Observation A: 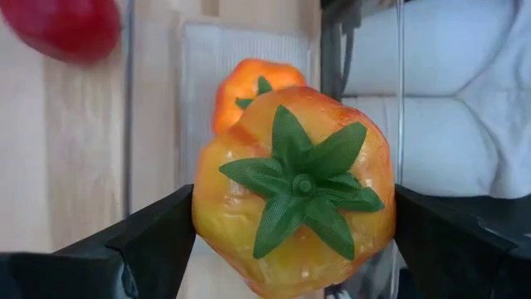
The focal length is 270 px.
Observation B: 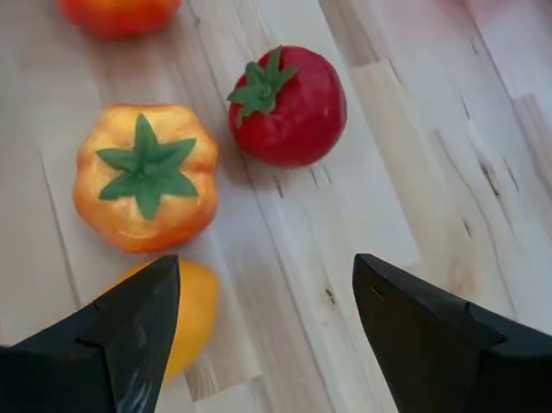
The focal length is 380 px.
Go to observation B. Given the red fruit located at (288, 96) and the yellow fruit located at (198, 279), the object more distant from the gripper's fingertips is the red fruit.
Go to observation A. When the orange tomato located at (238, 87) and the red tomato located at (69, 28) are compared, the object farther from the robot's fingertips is the red tomato.
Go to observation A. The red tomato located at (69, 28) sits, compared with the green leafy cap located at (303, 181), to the left in the photo.
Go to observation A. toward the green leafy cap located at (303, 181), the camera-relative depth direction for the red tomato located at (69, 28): closer
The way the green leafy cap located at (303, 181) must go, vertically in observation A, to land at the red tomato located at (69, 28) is up.
